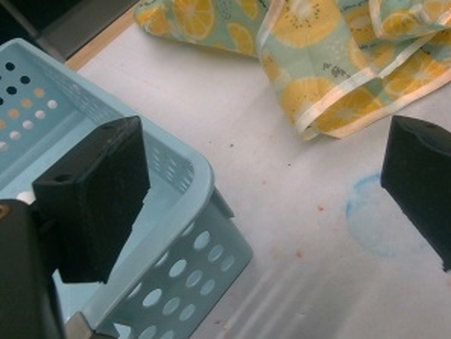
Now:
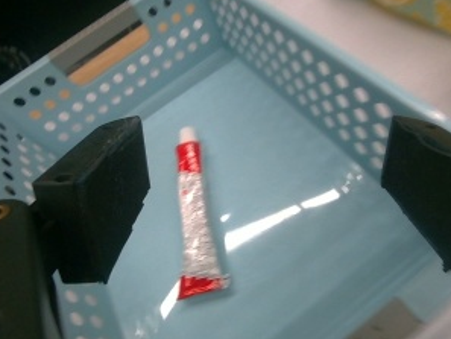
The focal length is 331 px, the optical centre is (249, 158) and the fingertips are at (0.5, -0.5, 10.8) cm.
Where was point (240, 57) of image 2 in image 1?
[87, 114]
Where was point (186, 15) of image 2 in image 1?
[22, 86]
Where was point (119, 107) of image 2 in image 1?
out of view
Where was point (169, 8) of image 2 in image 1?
[0, 82]
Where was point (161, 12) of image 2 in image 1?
out of view
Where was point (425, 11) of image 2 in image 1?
[224, 38]
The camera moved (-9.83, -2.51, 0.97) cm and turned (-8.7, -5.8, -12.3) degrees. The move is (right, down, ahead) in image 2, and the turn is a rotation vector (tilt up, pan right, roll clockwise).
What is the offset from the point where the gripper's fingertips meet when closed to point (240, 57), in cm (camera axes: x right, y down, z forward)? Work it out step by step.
In image 1: (87, 114)
Lens distortion: small
Corrected for the turn = (87, 114) rotated by (8.7, 5.8, 12.3) degrees = (139, 34)
Parallax in x = 139 - 240 = -101 px
Pixels from centre = 139 - 249 = -110 px
Depth = (focal length * move right - pixels from centre * move ahead) / parallax = (331 * (-9.83) - (-110) * 0.97) / (-101) = (-3253.73 - (-106.7)) / (-101) = -3147.03 / (-101) = 31.2 cm
Right of the camera = (x - centre x) * depth / focal length = (240 - 249) * 31.2 / 331 = -0.8 cm
Down from the camera = (y - centre y) * depth / focal length = (57 - 158) * 31.2 / 331 = -9.5 cm
From the fingertips = (right, down, depth) - fingertips = (-0.8, -9.5, 31.2) - (0.5, -0.5, 10.8) = (-1.3, -9.0, 20.4) cm
Would the fingertips close on that exact spot? no
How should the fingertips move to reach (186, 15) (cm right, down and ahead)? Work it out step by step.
In image 1: (22, 86)
Lens distortion: small
Corrected for the turn = (22, 86) rotated by (8.7, 5.8, 12.3) degrees = (82, -6)
Parallax in x = 82 - 186 = -104 px
Pixels from centre = 82 - 249 = -167 px
Depth = (focal length * move right - pixels from centre * move ahead) / parallax = (331 * (-9.83) - (-167) * 0.97) / (-104) = (-3253.73 - (-161.99)) / (-104) = -3091.74 / (-104) = 29.7 cm
Right of the camera ≈ -5.8 cm
Down from the camera ≈ -12.9 cm
From the fingertips = (right, down, depth) - fingertips = (-5.8, -12.9, 29.7) - (0.5, -0.5, 10.8) = (-6.3, -12.4, 18.9) cm
Would the fingertips close on that exact spot? no
